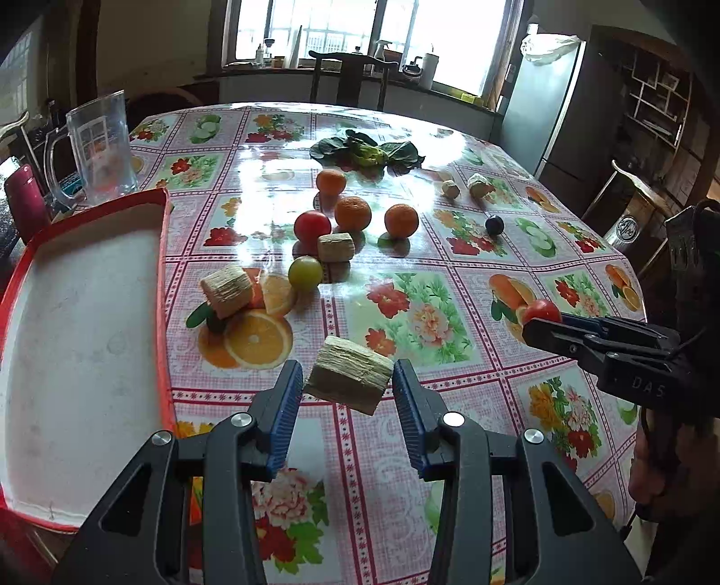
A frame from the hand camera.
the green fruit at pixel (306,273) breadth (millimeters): 25
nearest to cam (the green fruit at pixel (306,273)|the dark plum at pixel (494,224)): green fruit
